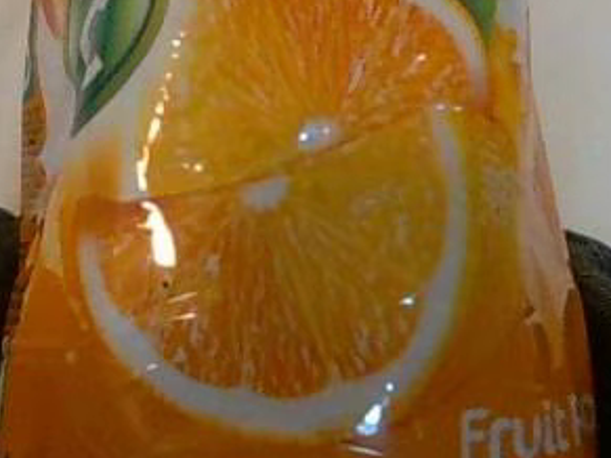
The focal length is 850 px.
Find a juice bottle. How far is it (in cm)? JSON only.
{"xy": [292, 213], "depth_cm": 6.2}
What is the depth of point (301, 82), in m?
0.07
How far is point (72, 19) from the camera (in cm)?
7.2
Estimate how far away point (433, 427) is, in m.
0.06
